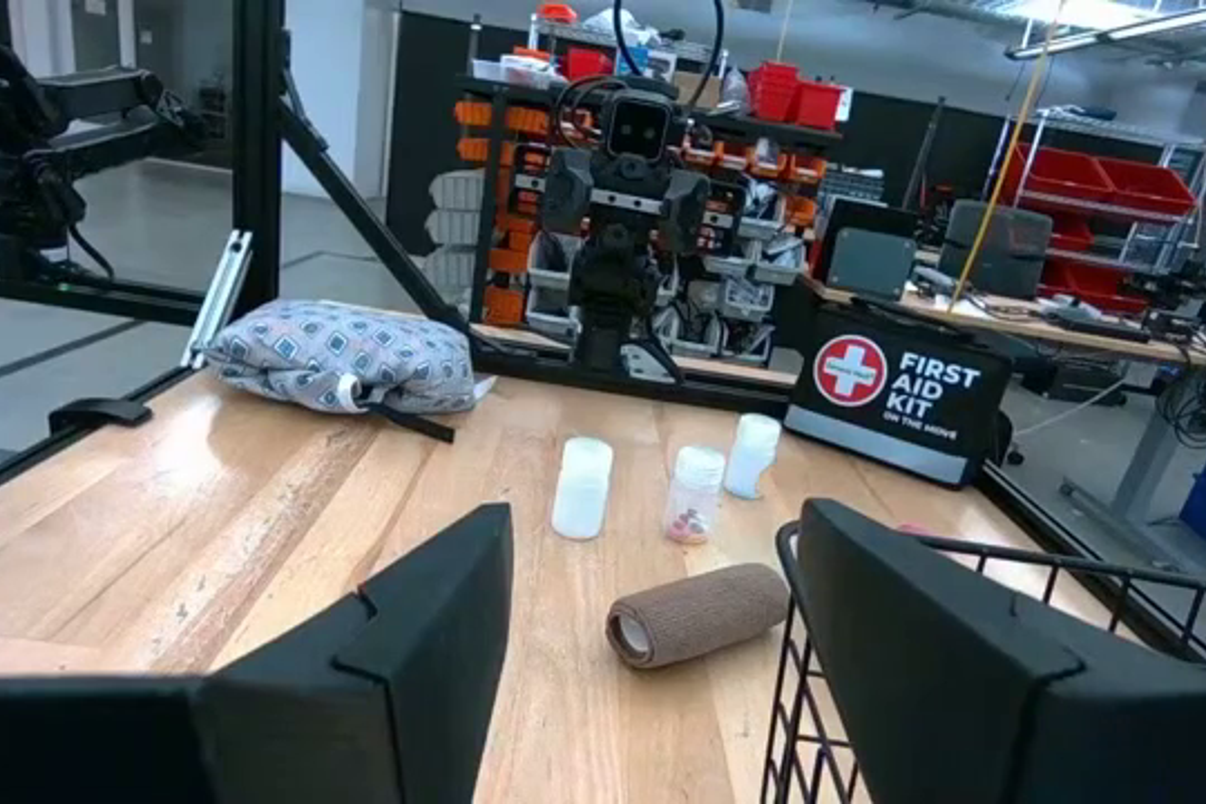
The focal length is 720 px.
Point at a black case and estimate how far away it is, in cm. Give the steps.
Position in the image: (905, 403)
Edge pixels: (807, 355), (996, 422)
Apparent span = √((996 - 807)² + (422 - 355)²) = 201 px
Real span ≈ 17.2 cm
Depth = focal length × real span / apparent span = 720 × 17.2 / 201 = 61.6 cm
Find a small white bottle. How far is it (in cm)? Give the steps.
Position in the image: (755, 434)
Edge pixels: (740, 496), (764, 415)
Apparent span = √((764 - 740)² + (496 - 415)²) = 84 px
Real span ≈ 6.8 cm
Depth = focal length × real span / apparent span = 720 × 6.8 / 84 = 58.3 cm
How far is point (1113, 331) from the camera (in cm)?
232.1
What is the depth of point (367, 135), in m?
4.684
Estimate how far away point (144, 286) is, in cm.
77.7
